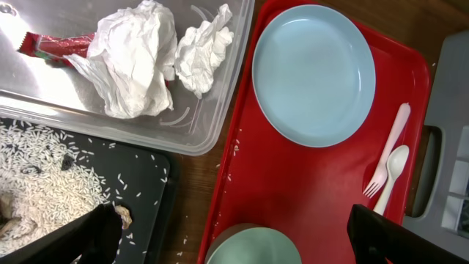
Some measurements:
Need to align with the small red snack wrapper at pixel <46, 47>: what's my horizontal and vertical correction?
[a] 179 millimeters left, then 47 millimeters down
[b] 179 millimeters right, then 47 millimeters up
[c] 179 millimeters left, then 47 millimeters up
[d] 179 millimeters right, then 47 millimeters down
[c]
Would the tool's pointing direction hit within 51 millimeters of the light blue round plate at pixel <315, 79>?
[a] No
[b] Yes
[a]
what is distance of the small red snack wrapper at pixel <46, 47> to the camera
[a] 224 millimeters
[b] 415 millimeters
[a]
How far are you from the white plastic fork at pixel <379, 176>? Measure from the fingertips.
[a] 336 millimeters
[b] 568 millimeters
[c] 1621 millimeters
[d] 959 millimeters
[a]
Relative to where the hand is now, is the red serving tray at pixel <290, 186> left or right?
[a] left
[b] right
[b]
